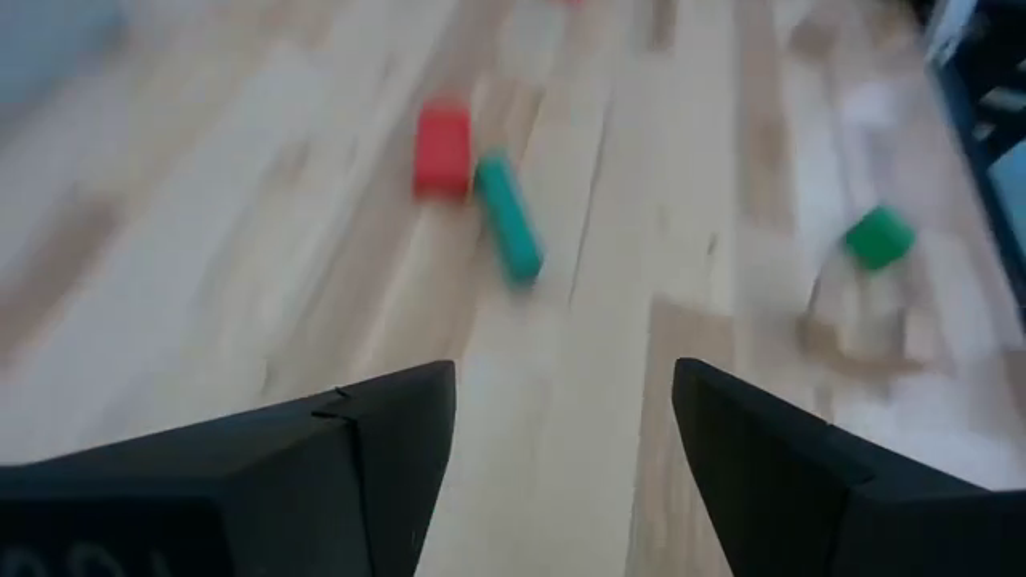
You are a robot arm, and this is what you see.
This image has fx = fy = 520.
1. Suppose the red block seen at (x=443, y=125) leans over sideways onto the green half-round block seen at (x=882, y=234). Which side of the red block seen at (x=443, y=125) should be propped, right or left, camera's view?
right
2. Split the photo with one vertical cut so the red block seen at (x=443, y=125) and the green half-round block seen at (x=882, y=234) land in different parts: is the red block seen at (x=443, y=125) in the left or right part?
left
